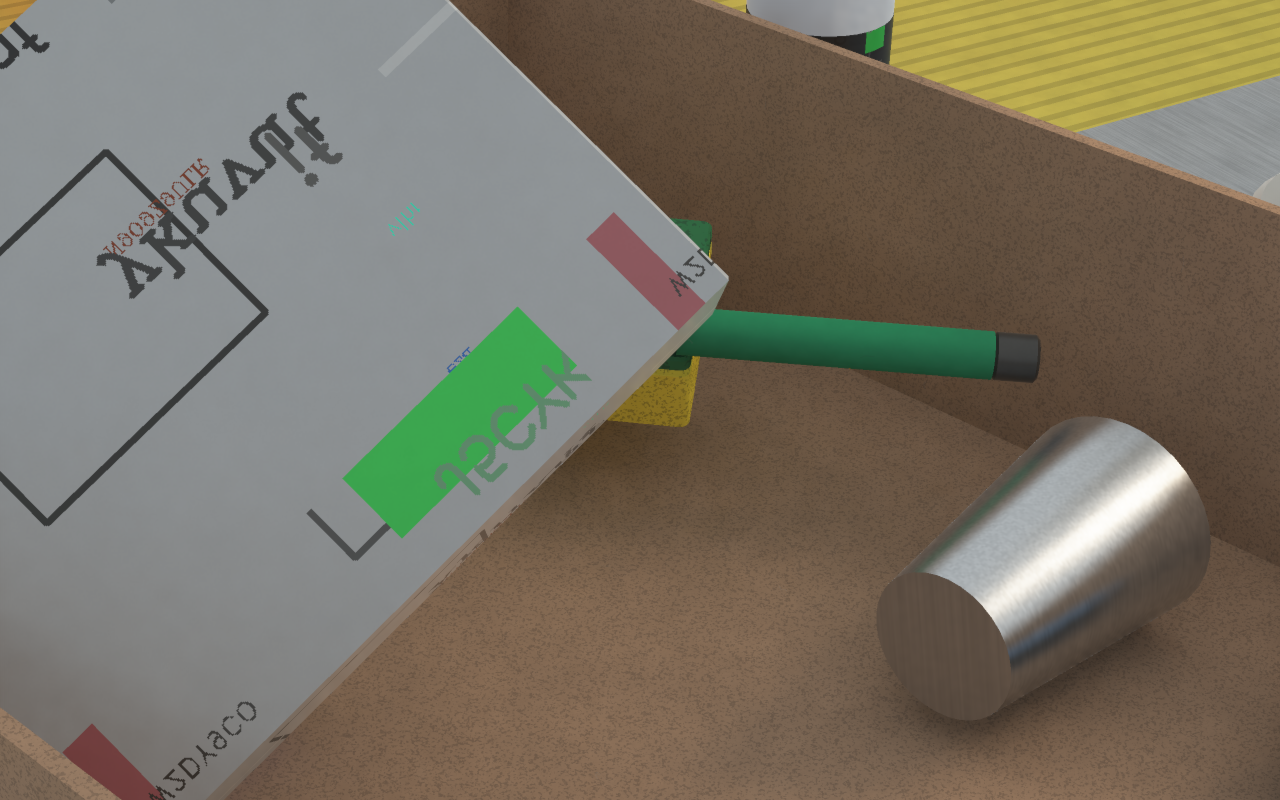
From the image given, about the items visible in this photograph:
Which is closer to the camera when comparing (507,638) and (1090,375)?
(507,638)

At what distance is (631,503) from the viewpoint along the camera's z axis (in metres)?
0.750

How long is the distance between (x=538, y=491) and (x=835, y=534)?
0.322 feet

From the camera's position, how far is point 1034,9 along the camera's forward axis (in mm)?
3455

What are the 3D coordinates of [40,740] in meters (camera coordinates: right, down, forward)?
(-0.122, 0.069, 0.467)

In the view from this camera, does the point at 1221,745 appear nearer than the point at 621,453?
Yes

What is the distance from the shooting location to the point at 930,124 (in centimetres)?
75.7

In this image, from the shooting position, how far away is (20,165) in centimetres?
56.6

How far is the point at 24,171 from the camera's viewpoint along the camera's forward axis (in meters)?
0.566

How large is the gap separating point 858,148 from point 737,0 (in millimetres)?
2722

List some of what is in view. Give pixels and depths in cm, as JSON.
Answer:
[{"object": "marker", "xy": [866, 346], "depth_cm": 70.7}]

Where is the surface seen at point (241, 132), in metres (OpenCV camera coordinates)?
(-0.098, -0.066, 0.569)

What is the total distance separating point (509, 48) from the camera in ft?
2.900

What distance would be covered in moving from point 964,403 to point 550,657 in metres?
0.194

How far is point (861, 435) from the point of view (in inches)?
31.04

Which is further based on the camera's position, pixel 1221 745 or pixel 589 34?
pixel 589 34

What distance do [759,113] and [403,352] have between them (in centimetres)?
27.7

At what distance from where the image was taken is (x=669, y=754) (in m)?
0.646
